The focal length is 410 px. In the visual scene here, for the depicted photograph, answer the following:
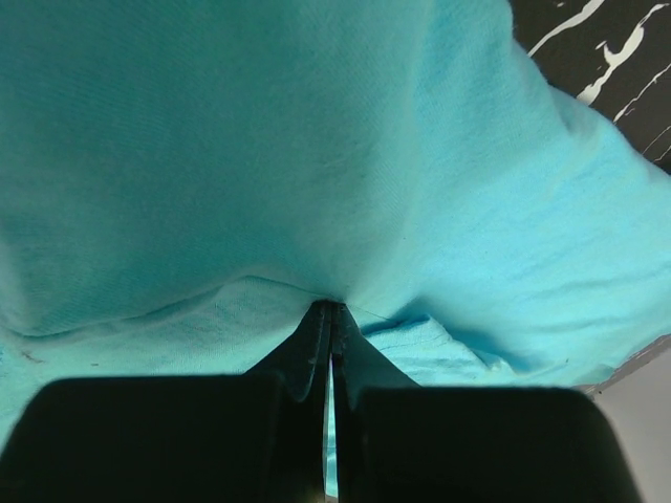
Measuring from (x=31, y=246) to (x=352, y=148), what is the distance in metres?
0.080

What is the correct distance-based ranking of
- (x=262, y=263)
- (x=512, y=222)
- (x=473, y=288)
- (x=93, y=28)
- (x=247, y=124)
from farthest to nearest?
(x=473, y=288), (x=512, y=222), (x=262, y=263), (x=247, y=124), (x=93, y=28)

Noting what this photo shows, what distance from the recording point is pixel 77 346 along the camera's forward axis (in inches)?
4.69

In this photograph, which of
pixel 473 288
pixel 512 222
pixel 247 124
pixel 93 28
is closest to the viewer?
pixel 93 28

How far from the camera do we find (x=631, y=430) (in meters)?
0.707

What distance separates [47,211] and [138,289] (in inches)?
1.25

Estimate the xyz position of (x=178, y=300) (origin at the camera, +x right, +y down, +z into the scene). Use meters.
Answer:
(-0.048, 0.014, 0.123)

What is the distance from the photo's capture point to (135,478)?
2.9 centimetres

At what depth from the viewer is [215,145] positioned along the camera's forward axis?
9.5cm

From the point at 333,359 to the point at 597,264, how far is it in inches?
6.75

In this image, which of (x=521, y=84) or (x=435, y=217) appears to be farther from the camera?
(x=435, y=217)

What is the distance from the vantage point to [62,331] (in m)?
0.113

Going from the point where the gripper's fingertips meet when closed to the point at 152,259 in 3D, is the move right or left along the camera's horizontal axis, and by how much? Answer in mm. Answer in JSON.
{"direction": "left", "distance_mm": 48}

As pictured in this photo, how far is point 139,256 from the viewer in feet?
0.351

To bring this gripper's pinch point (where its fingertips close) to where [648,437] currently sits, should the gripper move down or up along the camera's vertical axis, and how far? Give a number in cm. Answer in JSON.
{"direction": "down", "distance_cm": 29.1}

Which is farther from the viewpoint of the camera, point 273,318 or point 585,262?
point 585,262

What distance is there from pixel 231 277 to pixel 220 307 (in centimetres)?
1.4

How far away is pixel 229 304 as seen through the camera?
133mm

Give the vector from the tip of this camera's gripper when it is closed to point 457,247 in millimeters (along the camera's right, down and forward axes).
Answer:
(46, -22, 1)

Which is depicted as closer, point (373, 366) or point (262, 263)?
point (373, 366)

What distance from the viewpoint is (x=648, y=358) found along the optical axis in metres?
0.651

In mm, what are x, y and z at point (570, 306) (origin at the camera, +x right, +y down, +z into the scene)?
(136, 30, 235)

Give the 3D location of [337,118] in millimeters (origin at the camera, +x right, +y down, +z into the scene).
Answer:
(0, -33, 99)

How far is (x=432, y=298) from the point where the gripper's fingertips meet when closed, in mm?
46

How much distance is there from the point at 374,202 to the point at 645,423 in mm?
827

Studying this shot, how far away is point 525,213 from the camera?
0.147 m

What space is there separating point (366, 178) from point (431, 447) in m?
0.091
